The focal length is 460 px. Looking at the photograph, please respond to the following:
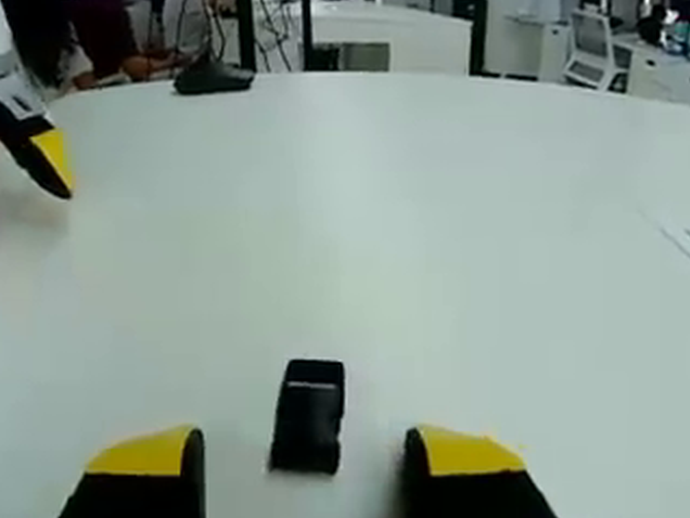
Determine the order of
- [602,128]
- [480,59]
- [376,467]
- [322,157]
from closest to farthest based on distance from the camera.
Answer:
[376,467], [322,157], [602,128], [480,59]

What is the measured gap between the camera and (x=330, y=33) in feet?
6.03

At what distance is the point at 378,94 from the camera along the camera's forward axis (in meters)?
0.51

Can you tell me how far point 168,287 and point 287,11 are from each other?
2032 millimetres

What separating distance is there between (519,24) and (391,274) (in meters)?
4.47

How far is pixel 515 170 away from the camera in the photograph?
325 mm

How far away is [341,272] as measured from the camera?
211 mm

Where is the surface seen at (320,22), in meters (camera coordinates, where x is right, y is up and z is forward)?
(-0.094, 1.030, 1.810)

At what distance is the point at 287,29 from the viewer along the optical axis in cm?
188.4

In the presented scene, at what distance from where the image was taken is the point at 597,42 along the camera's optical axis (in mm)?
2410

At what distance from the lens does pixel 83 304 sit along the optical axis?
18.2 cm

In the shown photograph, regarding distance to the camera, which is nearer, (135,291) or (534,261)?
(135,291)

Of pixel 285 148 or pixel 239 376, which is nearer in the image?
pixel 239 376

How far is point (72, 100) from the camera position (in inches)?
20.61

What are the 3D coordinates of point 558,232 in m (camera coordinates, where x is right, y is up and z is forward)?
(0.125, 0.014, 0.246)

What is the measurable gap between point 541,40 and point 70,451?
14.609 ft

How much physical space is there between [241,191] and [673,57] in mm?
2786

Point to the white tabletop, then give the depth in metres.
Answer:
[528, 241], 0.237 metres
